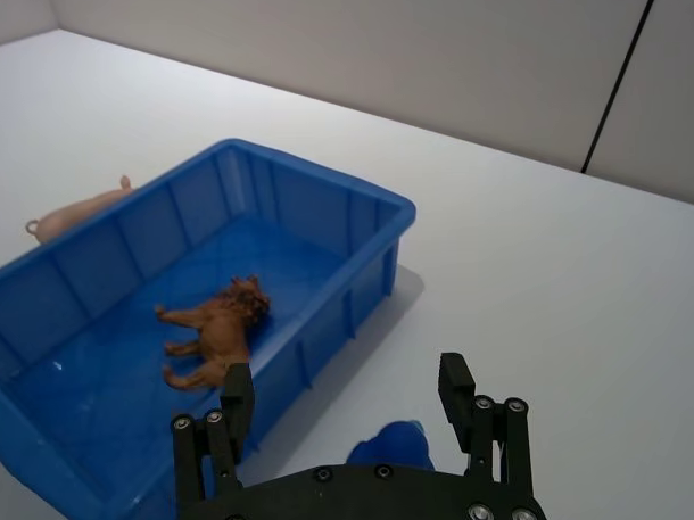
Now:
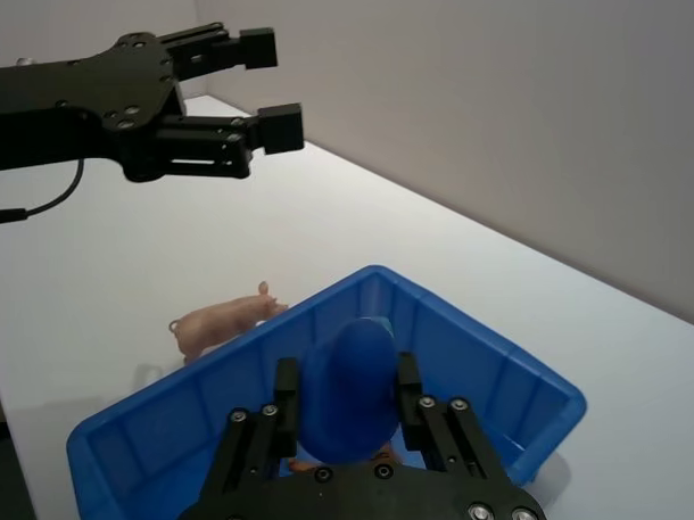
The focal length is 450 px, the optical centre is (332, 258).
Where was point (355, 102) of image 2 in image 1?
[208, 5]
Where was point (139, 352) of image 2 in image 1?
hidden
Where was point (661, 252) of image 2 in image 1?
[497, 96]
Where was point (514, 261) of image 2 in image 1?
[379, 132]
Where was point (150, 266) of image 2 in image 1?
[13, 195]
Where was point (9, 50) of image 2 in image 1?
out of view
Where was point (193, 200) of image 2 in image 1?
[54, 129]
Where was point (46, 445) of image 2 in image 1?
out of view
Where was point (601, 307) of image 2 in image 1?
[454, 156]
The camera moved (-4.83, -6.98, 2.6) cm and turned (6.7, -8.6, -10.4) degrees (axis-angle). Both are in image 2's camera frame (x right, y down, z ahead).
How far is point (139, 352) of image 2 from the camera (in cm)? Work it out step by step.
Match in image 1: hidden, so can't triangulate
Depth ~ 38.7 cm
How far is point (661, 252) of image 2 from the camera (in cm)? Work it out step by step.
Match in image 1: (497, 96)
Lens distortion: small
Corrected for the turn = (497, 96) rotated by (-6.7, 8.6, 10.4) degrees = (595, 183)
Shift in y = 183 - 252 = -69 px
Pixels from centre = 183 - 258 = -75 px
Depth = (focal length * move down - pixels from centre * move ahead) / shift = (450 * (-6.98) - (-75) * 2.6) / (-69) = (-3141 - (-195)) / (-69) = -2946 / (-69) = 42.7 cm
